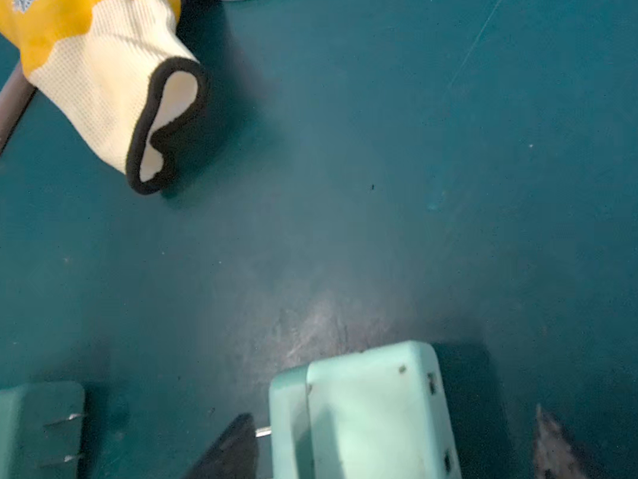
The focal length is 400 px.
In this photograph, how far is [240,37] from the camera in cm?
21.6

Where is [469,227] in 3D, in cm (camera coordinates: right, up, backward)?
(5.2, 0.4, -13.0)

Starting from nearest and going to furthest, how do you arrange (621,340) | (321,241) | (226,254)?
(621,340)
(321,241)
(226,254)

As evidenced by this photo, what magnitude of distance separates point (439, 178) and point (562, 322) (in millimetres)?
60

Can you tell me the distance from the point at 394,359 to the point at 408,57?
11.6 centimetres

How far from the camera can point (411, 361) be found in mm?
104

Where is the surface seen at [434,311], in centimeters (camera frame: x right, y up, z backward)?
(3.9, -2.2, -12.8)

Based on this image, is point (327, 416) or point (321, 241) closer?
point (327, 416)

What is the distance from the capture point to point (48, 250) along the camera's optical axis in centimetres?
23.8

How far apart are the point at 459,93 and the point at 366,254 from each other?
68 millimetres

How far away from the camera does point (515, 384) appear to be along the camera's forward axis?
11.1 centimetres

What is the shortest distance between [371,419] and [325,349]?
40mm

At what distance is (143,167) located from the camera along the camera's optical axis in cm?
18.6

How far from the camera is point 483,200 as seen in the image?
0.425 feet

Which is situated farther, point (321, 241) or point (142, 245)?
point (142, 245)

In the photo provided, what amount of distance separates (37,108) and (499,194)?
0.297 metres

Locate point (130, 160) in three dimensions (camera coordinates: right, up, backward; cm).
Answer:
(-7.5, 3.1, -17.8)

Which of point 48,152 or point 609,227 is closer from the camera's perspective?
point 609,227

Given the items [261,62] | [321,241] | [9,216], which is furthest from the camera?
[9,216]

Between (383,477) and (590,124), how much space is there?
0.117 m

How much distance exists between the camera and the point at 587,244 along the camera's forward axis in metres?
0.110

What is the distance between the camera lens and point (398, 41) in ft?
0.543

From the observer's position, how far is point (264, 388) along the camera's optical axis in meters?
0.151
